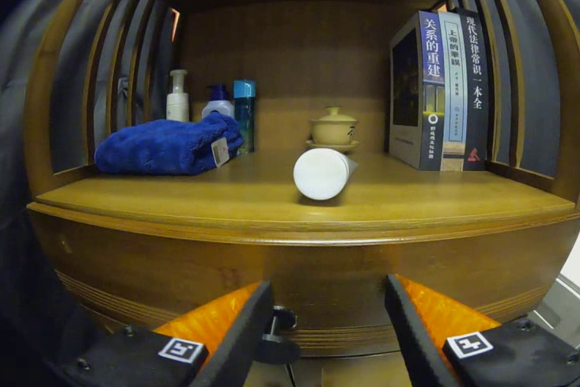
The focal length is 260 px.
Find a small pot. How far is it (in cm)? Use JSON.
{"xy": [335, 125], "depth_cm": 40.5}
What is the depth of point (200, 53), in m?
0.438
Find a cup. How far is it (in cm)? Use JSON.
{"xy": [324, 168], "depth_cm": 17.3}
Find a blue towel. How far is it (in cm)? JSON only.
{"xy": [159, 146], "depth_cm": 24.2}
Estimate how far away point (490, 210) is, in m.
0.168
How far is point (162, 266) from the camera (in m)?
0.138
